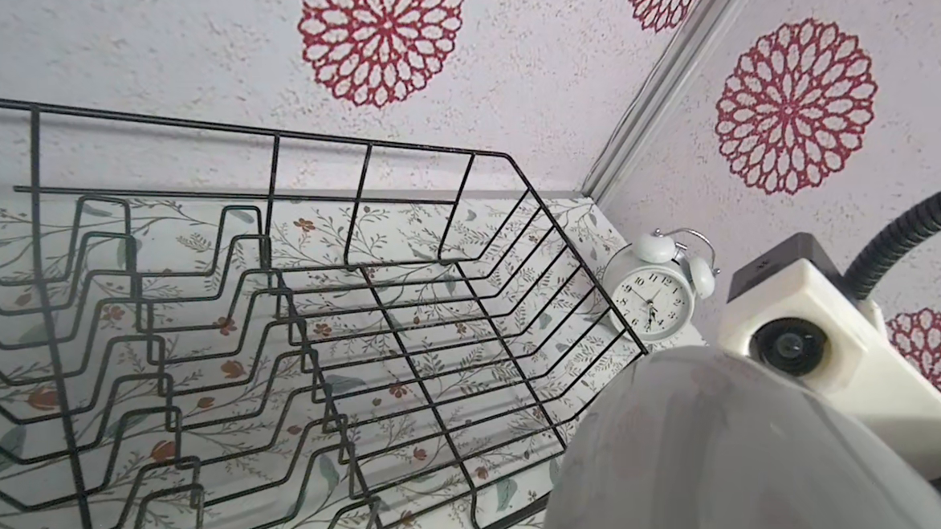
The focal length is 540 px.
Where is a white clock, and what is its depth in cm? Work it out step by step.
Location: (660, 276)
Endpoints: (638, 237), (691, 320)
Apparent span = √((691 - 638)² + (320 - 237)²) = 98 px
Real span ≈ 11.6 cm
Distance = focal length · real span / apparent span = 540 · 11.6 / 98 = 63.9 cm
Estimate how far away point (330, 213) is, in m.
0.545
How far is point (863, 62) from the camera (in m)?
0.657
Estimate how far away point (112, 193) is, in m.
0.433
